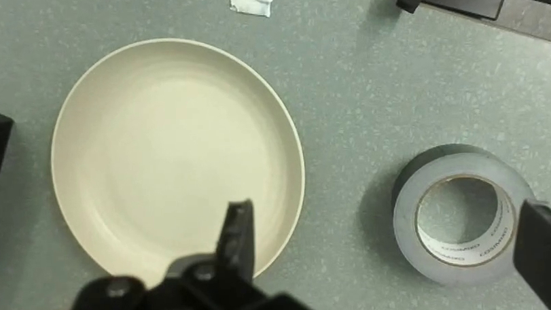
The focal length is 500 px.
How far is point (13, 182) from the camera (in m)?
0.549
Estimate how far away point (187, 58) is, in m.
0.475
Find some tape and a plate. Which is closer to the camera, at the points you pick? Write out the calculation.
Tape: pixel (470, 261), depth ≈ 42.9 cm
Plate: pixel (177, 139), depth ≈ 49.9 cm
Compare the depths: 42.9 < 49.9
Answer: tape
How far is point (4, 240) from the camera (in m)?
0.564
